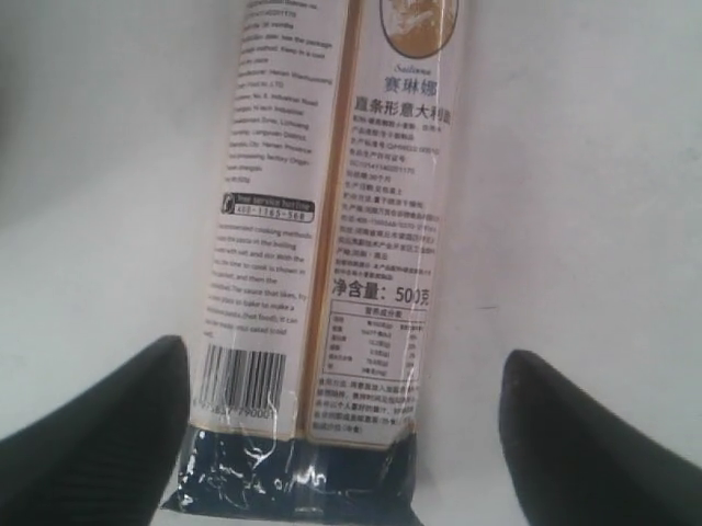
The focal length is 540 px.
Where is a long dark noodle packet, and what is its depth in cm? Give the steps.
Pixel: (330, 219)
Edges: (214, 244), (433, 268)
Span in pixels = √((433 - 214)² + (268 - 244)²) = 220 px
Physical span ≈ 8.3 cm
Depth = focal length · physical span / span in pixels = 540 · 8.3 / 220 = 20.4 cm
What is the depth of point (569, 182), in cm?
22.9
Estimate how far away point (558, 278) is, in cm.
22.7
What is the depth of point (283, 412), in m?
0.189
